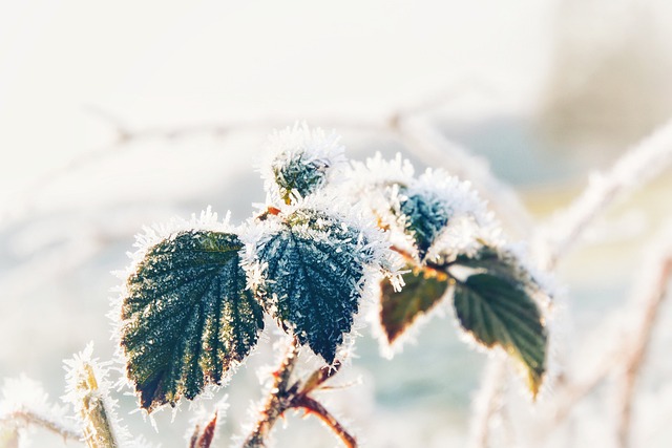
To fit around the green leaf at (186, 317), the fingers should spread 3.2 cm.
From the green leaf at (186, 317) to the cluster of leaves at (320, 271) it is 3.4 cm.
As far as I can tell, the cluster of leaves at (320, 271) is 24.0 cm from the camera.
